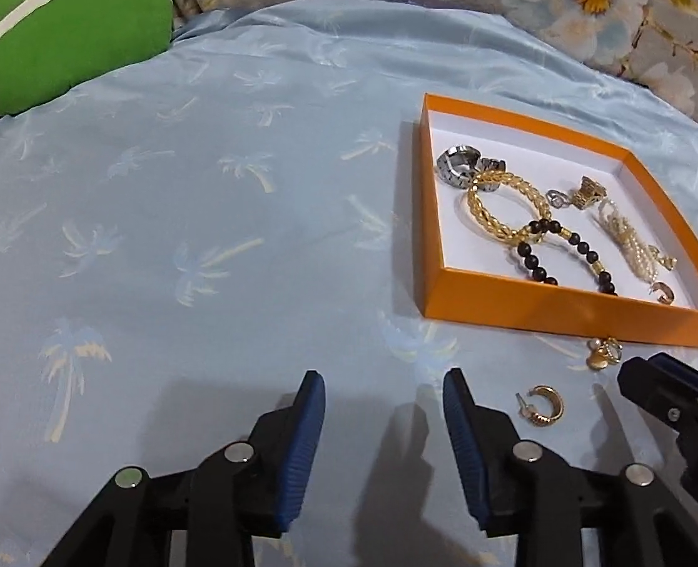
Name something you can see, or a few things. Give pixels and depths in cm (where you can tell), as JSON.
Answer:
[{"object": "gold hoop earring", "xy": [543, 406]}, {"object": "gold drop earring", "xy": [605, 352], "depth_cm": 15.7}, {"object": "green cushion", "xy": [58, 29]}, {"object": "orange tray", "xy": [571, 311], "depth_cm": 15.3}]

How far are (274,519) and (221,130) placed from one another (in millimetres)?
280

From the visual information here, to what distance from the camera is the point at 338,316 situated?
0.164 meters

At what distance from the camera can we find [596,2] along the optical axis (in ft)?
1.134

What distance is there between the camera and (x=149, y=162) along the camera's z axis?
237 millimetres

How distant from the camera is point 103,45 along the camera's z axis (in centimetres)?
34.7

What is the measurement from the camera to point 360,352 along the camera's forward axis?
0.153 metres

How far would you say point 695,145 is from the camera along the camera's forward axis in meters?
0.364

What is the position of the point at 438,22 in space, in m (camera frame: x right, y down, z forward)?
(0.102, -0.319, 0.381)

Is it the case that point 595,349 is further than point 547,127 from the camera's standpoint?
No

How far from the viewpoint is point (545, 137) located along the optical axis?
0.289 metres

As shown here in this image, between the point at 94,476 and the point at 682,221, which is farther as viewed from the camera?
the point at 682,221

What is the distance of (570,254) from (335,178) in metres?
0.155

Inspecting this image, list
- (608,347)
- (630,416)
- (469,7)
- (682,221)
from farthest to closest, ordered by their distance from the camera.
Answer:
1. (469,7)
2. (682,221)
3. (608,347)
4. (630,416)

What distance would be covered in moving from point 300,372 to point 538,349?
0.106 m

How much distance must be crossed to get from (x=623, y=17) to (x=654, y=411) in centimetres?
57.5

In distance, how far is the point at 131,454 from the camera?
0.113m

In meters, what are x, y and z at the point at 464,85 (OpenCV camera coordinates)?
(0.128, -0.227, 0.385)
